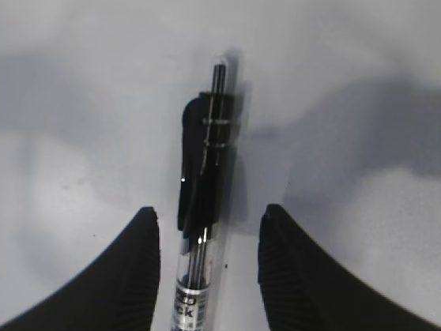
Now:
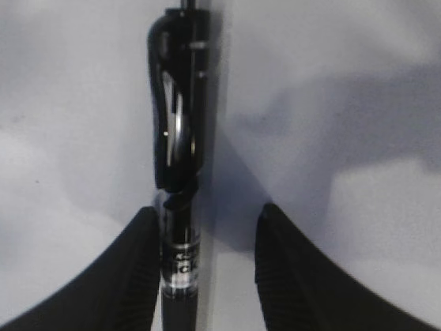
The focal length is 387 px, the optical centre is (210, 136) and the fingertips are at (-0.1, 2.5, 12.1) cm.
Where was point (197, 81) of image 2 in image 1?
[217, 150]
